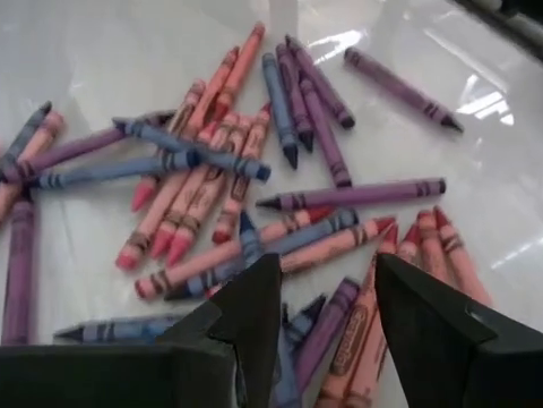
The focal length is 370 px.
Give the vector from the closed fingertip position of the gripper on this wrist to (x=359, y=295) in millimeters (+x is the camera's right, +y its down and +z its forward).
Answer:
(22, 20, 52)

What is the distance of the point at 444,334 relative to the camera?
63 mm

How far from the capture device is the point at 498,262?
0.566ft

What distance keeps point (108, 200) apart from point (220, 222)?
65 millimetres

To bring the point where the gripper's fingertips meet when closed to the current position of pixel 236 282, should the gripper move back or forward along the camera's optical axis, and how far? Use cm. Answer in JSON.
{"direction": "back", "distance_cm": 2.4}

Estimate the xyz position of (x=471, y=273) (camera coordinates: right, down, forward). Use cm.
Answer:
(9.2, 3.2, 16.2)

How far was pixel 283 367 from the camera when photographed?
5.39 inches

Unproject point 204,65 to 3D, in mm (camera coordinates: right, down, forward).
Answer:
(-47, -97, 260)

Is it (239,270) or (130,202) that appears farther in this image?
(130,202)

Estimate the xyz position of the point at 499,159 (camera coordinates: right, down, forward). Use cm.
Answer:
(13.5, -2.7, 20.9)

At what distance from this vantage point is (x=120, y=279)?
0.571 feet

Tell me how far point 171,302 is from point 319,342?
6.7cm

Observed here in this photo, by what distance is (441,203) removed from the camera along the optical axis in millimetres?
192

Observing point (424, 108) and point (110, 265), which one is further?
point (424, 108)

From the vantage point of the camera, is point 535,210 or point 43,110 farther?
point 43,110

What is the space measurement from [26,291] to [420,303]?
16.7 cm

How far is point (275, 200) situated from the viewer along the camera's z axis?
186 millimetres

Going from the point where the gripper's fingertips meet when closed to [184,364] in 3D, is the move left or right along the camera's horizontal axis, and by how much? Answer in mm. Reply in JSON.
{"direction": "left", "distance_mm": 26}

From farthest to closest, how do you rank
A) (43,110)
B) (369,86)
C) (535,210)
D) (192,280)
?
(369,86), (43,110), (535,210), (192,280)

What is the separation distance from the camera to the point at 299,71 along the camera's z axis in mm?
247

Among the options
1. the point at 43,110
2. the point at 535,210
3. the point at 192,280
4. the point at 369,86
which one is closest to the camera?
the point at 192,280

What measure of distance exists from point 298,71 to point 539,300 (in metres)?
0.191

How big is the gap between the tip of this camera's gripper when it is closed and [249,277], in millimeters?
30

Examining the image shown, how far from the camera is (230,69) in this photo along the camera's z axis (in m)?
0.242

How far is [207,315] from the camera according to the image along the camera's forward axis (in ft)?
0.226

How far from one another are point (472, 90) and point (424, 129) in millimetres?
58

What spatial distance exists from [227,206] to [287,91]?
9.6 centimetres
